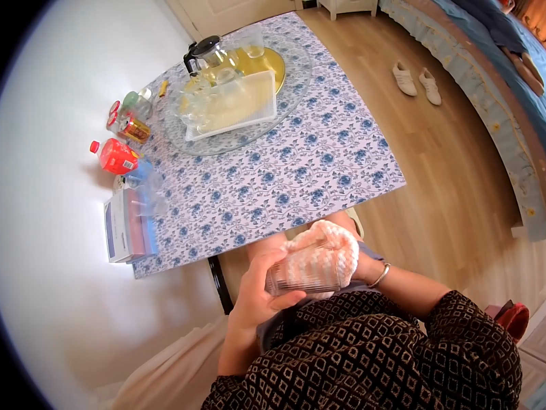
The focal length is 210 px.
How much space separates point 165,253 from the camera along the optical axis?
520 mm

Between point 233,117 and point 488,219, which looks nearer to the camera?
point 233,117

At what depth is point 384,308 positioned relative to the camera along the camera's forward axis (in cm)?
30.4

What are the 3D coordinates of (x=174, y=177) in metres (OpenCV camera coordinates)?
(-0.282, -0.077, 0.543)

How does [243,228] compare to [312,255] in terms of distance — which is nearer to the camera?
[312,255]

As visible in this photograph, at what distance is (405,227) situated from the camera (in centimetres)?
86.5

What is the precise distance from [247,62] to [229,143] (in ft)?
0.908

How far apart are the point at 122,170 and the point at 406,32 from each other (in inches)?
82.58

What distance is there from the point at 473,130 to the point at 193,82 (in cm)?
157.9

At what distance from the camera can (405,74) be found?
3.121ft

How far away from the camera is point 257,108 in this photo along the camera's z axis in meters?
0.479

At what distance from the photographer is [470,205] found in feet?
2.626

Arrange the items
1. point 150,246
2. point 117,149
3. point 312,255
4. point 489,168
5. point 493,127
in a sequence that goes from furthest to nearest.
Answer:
point 489,168 > point 493,127 > point 150,246 > point 117,149 > point 312,255

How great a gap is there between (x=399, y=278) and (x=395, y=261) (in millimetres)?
738

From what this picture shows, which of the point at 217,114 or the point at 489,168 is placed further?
the point at 489,168

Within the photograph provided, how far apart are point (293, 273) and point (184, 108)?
44.5 cm

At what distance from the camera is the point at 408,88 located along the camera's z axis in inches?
35.75

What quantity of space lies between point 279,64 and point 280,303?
583mm

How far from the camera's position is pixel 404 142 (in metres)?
0.931

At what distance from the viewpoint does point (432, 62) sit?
3.119 feet

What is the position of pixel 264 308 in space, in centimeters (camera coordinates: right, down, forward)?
(-1.4, 13.7, 25.6)

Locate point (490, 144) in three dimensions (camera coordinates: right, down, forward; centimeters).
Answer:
(142.6, -42.5, 76.8)

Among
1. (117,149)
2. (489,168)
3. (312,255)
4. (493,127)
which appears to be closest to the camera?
(312,255)
